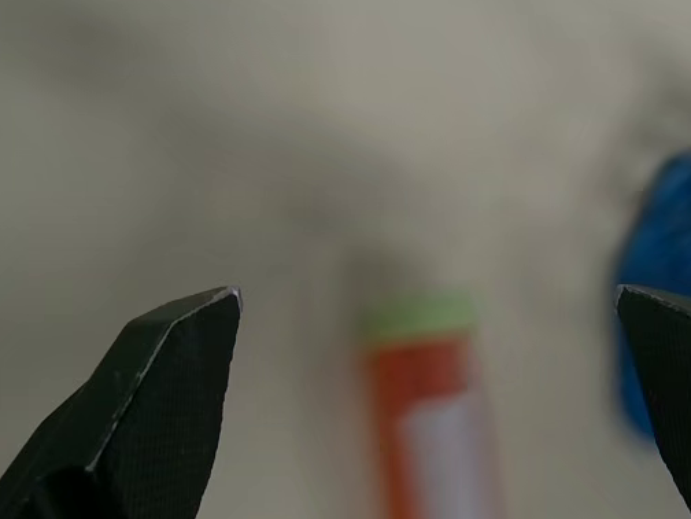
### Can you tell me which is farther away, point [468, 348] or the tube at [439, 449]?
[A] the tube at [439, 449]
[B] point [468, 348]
[B] point [468, 348]

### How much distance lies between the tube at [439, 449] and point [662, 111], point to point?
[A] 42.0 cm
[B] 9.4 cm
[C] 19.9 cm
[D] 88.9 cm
[C] 19.9 cm

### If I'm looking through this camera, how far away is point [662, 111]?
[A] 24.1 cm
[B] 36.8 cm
[A] 24.1 cm

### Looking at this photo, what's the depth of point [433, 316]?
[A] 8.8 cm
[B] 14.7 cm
[B] 14.7 cm

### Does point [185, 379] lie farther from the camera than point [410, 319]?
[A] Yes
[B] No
[B] No

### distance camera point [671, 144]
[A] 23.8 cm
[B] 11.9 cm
[A] 23.8 cm

